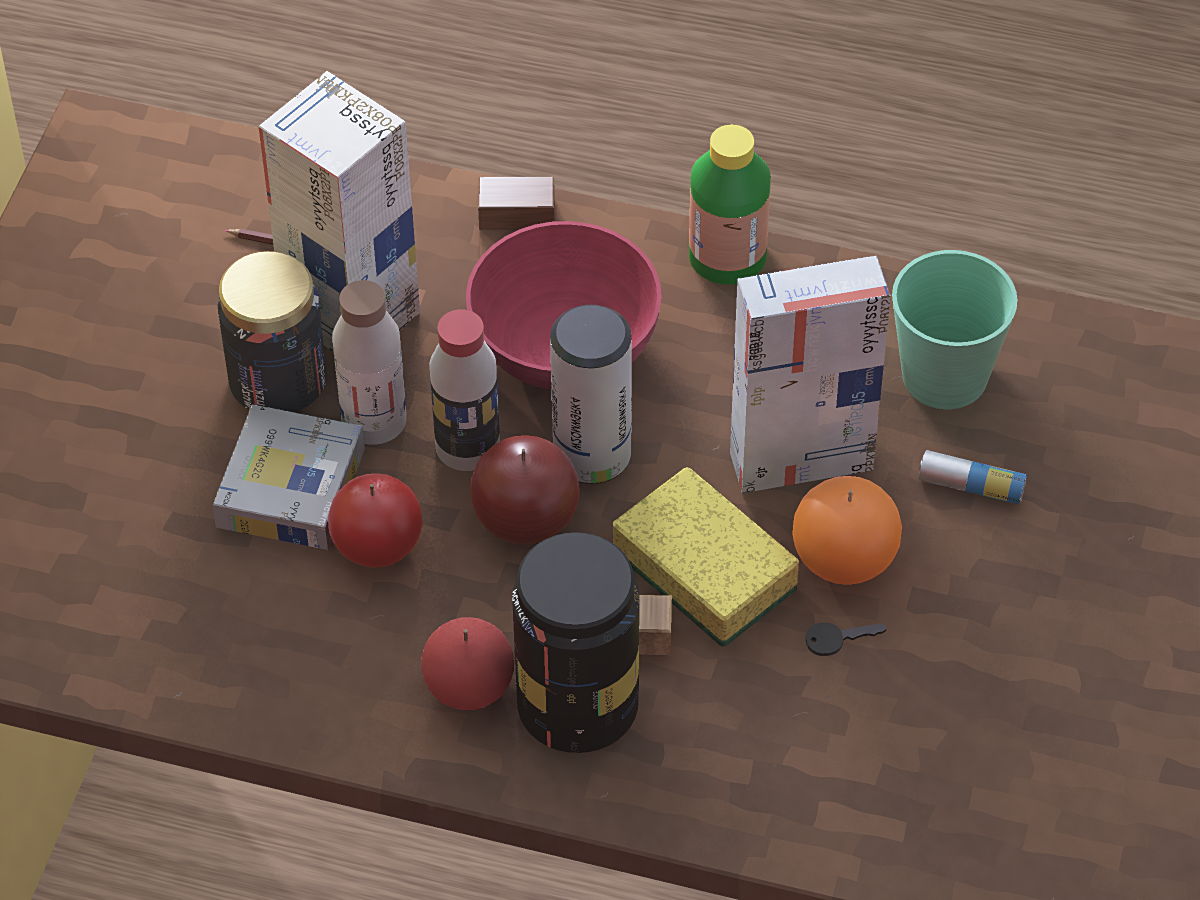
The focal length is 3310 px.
What's the z-distance of the bowl at (554,284) from the camera in m? Just the number. Answer: 2.34
What's the camera depth reading for the bottle at (463,391) in m? Just the number. Answer: 2.19
Could you estimate how far the jar at (272,332) is from the camera in m? Just the number. Answer: 2.21
What's the depth of the point at (351,640) in this frame in m? Just the number. Answer: 2.17
